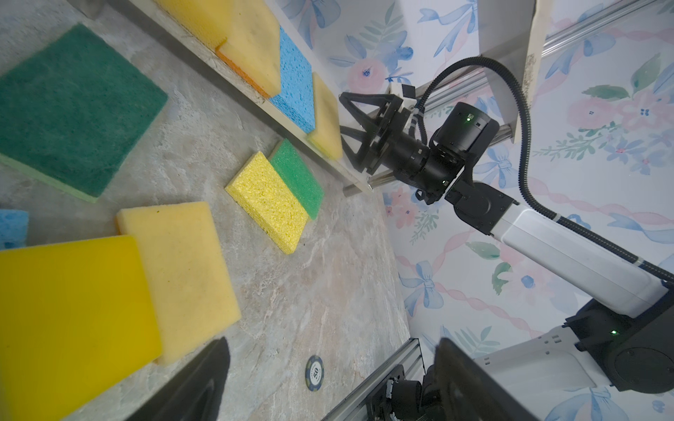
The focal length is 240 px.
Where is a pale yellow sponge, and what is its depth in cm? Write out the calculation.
Location: (258, 189)
Opposite edges: (241, 169), (301, 233)
Apparent size = sqrt((301 - 241)**2 + (233 - 169)**2) = 88 px
Real size ~ 12.1 cm
Distance = focal length * real size / apparent size = 240 * 12.1 / 88 = 33.0 cm
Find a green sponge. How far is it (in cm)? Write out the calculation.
Location: (286, 161)
Opposite edges: (276, 147), (319, 207)
Apparent size = sqrt((319 - 276)**2 + (207 - 147)**2) = 74 px
Real size ~ 11.8 cm
Distance = focal length * real size / apparent size = 240 * 11.8 / 74 = 38.3 cm
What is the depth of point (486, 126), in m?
0.325
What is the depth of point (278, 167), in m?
0.347
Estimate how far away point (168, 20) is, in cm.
20.2
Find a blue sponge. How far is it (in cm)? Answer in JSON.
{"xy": [293, 101], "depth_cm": 31.1}
